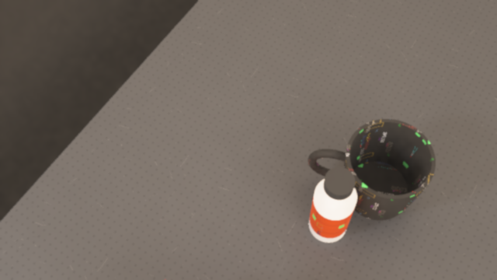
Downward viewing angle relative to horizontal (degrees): 62
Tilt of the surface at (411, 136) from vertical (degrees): 3
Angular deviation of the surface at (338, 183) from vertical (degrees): 90
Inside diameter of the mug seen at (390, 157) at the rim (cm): 8.6
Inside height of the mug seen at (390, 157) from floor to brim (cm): 8.4
